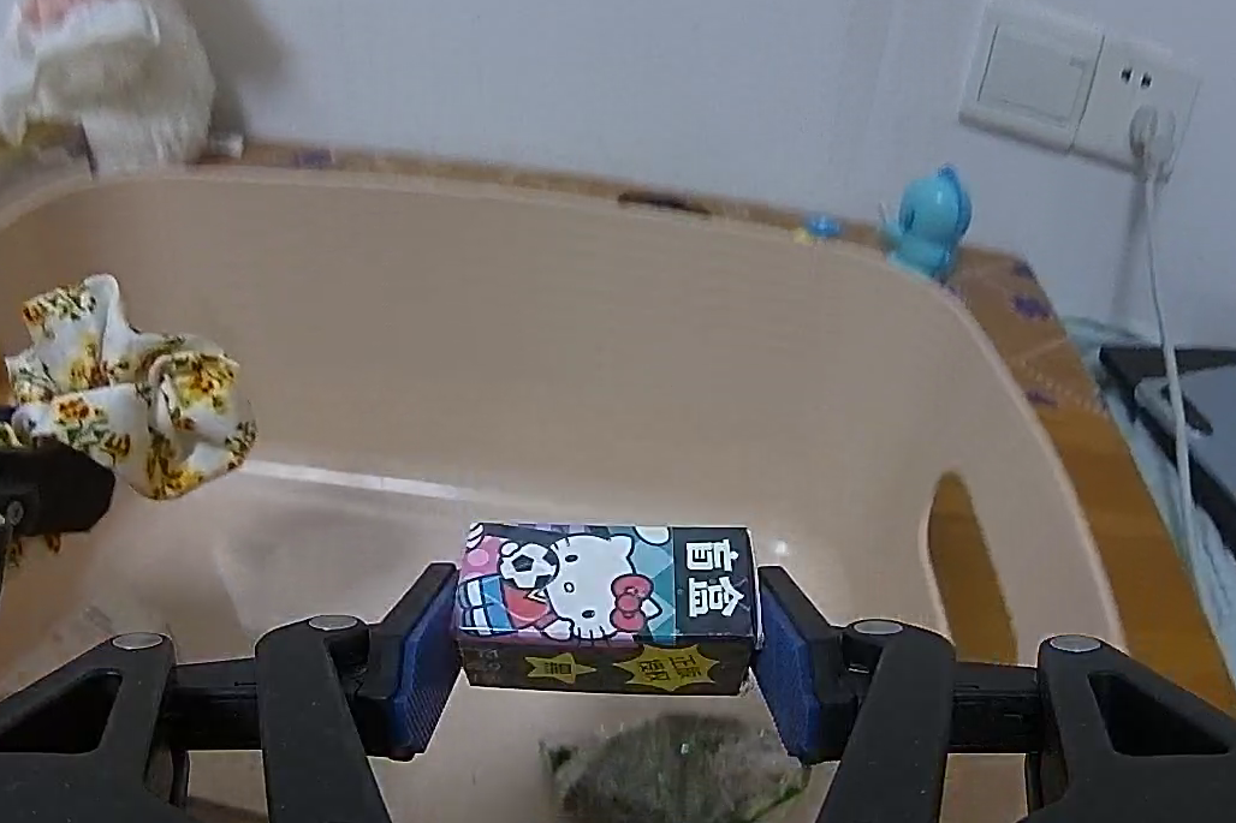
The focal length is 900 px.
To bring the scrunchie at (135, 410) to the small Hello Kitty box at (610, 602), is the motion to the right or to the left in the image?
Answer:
Right.
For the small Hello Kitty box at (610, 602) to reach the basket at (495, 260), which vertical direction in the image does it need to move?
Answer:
Up.
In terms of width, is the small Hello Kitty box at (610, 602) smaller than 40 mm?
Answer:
Yes.
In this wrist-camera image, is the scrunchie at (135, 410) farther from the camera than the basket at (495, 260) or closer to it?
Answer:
Closer.
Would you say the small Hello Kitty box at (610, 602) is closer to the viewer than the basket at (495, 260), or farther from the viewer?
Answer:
Closer.
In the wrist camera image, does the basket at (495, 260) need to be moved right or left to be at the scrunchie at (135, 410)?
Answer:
Left.
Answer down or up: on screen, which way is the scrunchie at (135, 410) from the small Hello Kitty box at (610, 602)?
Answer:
Up.
